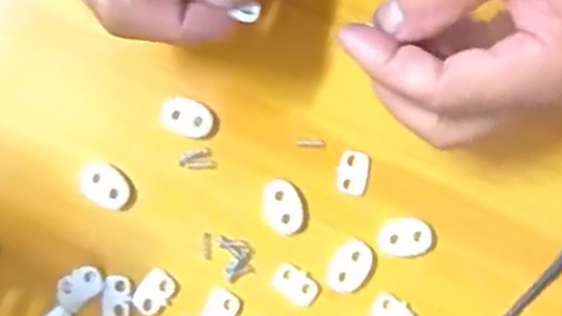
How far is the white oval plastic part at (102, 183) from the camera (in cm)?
31.6
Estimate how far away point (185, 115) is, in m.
0.32
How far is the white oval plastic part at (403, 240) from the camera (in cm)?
31.3
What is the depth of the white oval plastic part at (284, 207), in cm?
31.4
